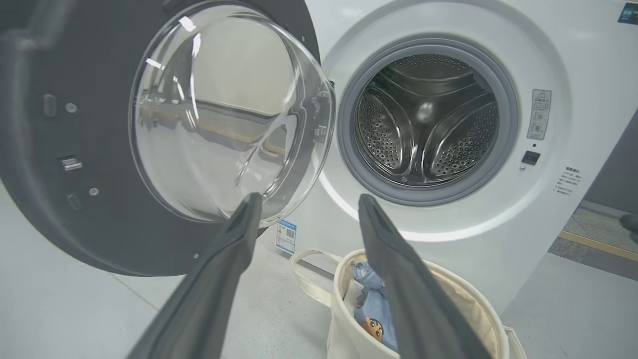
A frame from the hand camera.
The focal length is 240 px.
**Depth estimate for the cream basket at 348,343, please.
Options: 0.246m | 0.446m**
0.446m

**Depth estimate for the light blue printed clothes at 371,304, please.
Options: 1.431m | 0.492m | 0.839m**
0.492m

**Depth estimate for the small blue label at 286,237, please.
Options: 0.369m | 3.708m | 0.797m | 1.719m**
0.797m

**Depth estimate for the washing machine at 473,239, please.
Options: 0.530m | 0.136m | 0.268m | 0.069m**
0.530m

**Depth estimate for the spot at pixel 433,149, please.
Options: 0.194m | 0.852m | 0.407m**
0.852m

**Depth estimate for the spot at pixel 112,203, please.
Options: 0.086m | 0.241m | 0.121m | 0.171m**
0.241m

